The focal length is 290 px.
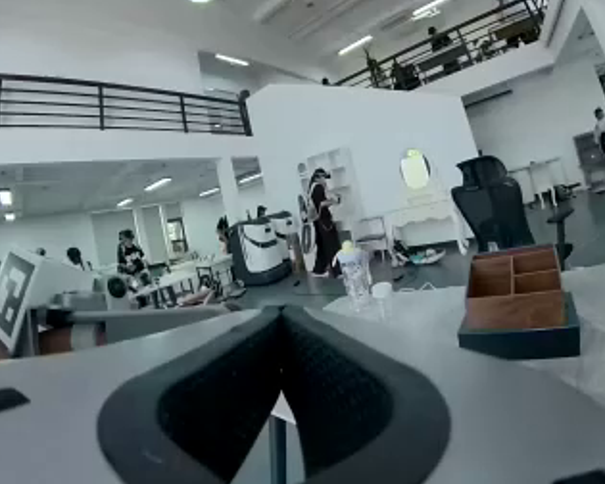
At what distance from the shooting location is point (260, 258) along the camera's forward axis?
453.6 centimetres

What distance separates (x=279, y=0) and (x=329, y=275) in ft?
18.598

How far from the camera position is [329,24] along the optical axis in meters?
5.540

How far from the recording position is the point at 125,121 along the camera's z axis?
3.753m

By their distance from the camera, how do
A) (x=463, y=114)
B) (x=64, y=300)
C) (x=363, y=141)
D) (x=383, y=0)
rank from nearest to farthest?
(x=64, y=300)
(x=463, y=114)
(x=363, y=141)
(x=383, y=0)

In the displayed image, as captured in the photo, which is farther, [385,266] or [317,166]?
[317,166]

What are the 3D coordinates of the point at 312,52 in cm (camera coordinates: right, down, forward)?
(30.7, -476.5, 632.8)

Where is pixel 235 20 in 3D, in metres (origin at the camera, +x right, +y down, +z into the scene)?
(-1.478, -4.846, 5.064)

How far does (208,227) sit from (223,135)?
1.960m

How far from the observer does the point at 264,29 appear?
18.422ft

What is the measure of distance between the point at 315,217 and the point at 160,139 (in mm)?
2782

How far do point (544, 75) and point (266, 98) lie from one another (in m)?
5.487

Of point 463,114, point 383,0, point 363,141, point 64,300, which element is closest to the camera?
point 64,300

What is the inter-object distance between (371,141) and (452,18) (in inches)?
153.04

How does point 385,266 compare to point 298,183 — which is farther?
point 298,183

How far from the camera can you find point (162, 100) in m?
4.148

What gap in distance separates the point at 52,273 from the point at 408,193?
4422 mm

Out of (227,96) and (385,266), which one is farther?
(227,96)

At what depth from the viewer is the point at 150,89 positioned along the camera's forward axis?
12.934ft

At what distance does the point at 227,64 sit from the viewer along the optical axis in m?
5.247

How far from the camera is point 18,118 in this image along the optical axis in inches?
102.23

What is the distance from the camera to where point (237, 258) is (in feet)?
15.251

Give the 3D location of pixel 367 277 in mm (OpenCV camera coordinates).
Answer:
(223, 125, 1015)
